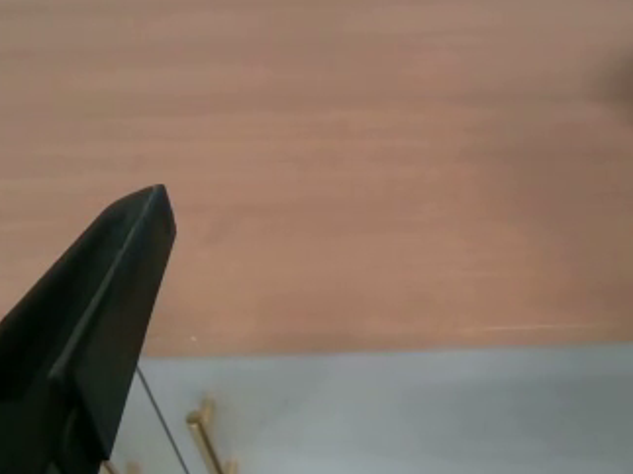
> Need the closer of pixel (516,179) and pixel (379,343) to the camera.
Pixel (379,343)
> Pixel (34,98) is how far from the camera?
Roughly 596 mm
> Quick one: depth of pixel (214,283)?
Roughly 411 mm
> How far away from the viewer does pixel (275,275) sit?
Roughly 413 mm
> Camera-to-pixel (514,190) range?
Roughly 457 mm
